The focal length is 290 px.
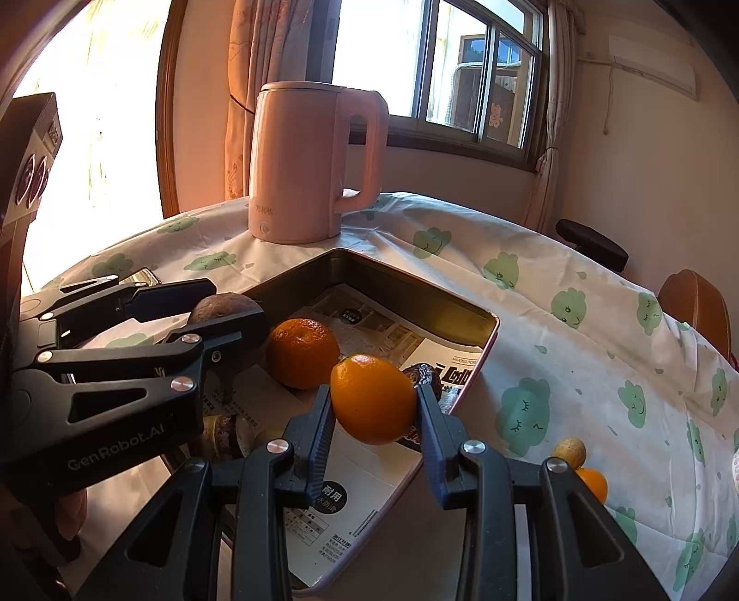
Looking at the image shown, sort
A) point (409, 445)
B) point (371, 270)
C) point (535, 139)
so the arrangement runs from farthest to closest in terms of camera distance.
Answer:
point (535, 139)
point (371, 270)
point (409, 445)

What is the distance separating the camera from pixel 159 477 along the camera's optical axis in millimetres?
108

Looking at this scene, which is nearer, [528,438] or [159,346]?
[159,346]

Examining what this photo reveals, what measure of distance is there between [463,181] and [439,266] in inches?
55.59

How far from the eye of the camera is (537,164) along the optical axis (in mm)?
1664

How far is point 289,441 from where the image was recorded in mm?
80

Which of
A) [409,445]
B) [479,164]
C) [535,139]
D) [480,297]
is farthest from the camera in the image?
[535,139]

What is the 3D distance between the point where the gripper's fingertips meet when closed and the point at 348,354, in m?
0.077

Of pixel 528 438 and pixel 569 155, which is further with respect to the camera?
pixel 569 155

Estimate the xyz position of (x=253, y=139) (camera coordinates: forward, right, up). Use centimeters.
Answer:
(29.3, -15.6, 23.3)

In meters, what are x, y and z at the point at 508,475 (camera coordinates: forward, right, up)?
(0.061, 0.036, -0.042)

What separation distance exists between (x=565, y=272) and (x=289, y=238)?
0.347m

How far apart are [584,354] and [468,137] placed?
1.631 metres

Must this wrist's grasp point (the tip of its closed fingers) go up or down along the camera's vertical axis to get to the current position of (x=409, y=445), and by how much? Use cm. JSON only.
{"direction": "down", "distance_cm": 3.5}

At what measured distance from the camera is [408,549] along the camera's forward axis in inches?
4.05

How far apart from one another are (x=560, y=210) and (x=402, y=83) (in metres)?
1.703

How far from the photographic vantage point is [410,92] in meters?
1.067

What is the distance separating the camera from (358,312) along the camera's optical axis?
9.45 inches

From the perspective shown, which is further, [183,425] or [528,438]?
[528,438]

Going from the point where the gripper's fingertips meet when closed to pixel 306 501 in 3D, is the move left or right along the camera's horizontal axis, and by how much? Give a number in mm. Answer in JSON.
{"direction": "left", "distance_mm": 19}

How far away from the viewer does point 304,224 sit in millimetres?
344

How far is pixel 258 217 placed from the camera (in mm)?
339

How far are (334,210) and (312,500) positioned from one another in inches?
13.71

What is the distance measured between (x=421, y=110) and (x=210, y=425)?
1.499 metres

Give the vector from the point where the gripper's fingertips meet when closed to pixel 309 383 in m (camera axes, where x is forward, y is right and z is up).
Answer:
(0.033, -0.039, -0.002)

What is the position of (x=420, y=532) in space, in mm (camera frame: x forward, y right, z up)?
(110, 24, -106)

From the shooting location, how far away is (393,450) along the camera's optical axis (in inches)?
5.76
